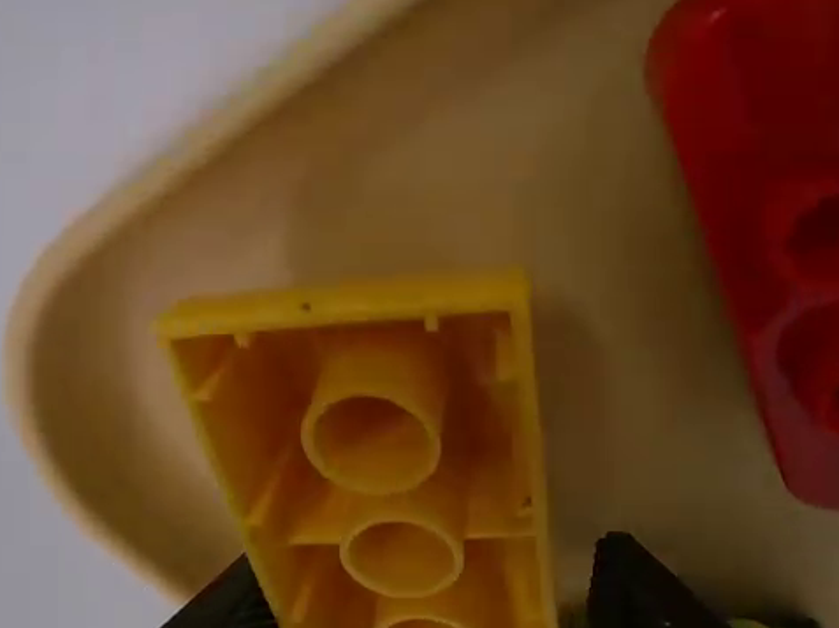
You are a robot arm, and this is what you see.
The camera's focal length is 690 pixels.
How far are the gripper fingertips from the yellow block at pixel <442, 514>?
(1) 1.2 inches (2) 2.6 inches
1
